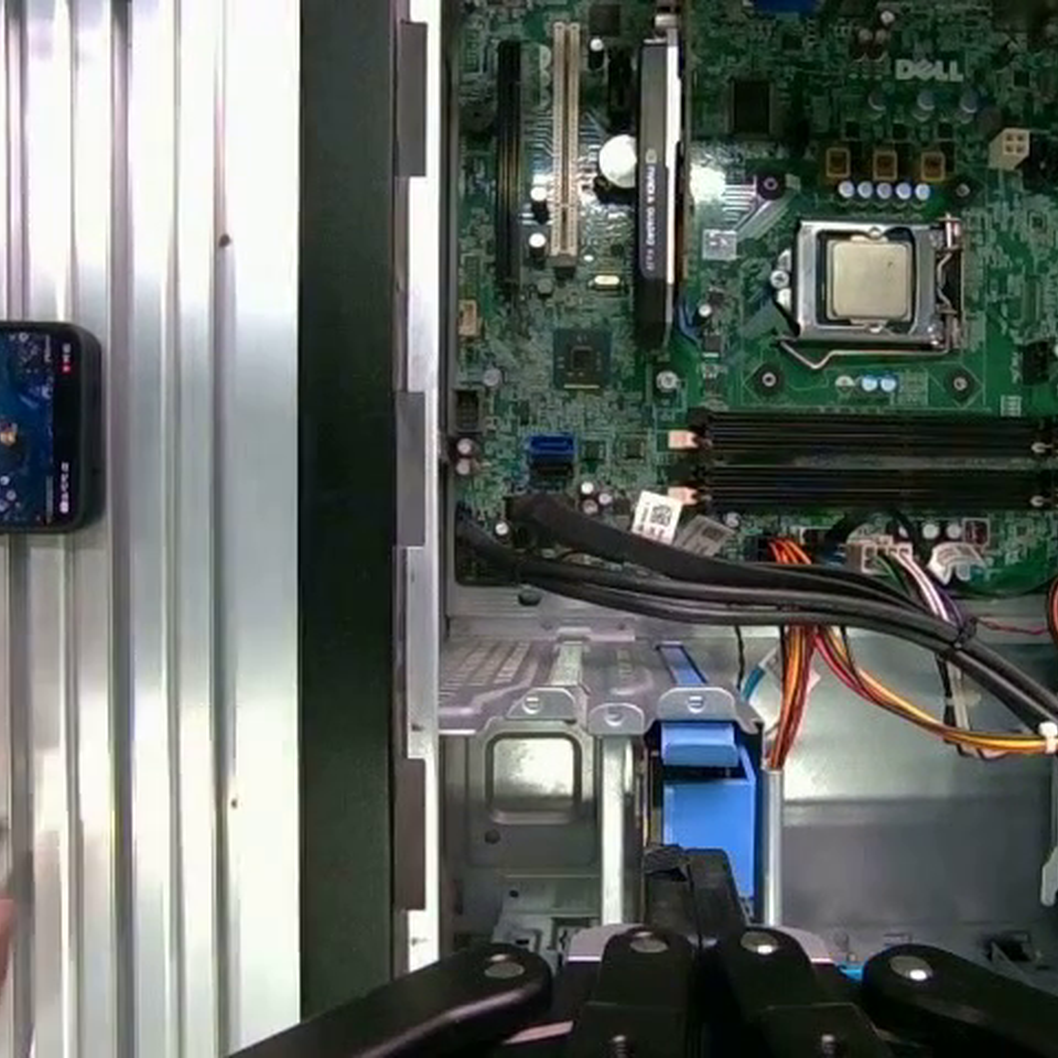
If the arm carries something sideways from the shiny silver chip near (x=867, y=270) to the phone, which direction does it move across the picture, right or left?
A: right
B: left
B: left
Which sits closer to the frame's right border: the shiny silver chip near (x=867, y=270) or the phone?
A: the phone
B: the shiny silver chip
B: the shiny silver chip
